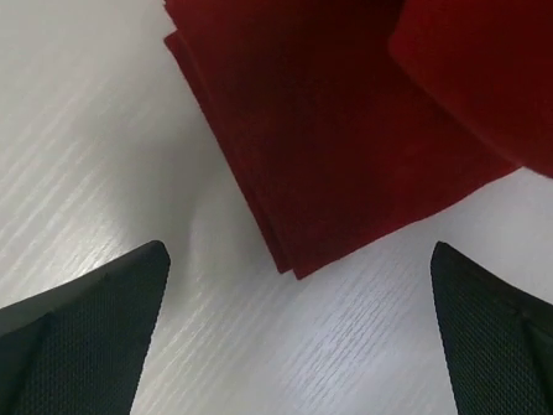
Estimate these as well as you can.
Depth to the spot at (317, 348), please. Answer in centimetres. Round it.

19 centimetres

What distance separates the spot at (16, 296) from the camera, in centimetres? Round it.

18 centimetres

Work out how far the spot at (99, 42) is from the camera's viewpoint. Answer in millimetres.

167 millimetres

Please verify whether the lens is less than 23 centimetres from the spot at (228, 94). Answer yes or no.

Yes

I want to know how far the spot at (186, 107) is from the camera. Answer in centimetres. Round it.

17 centimetres

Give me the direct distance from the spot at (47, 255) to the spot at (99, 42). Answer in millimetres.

76 millimetres

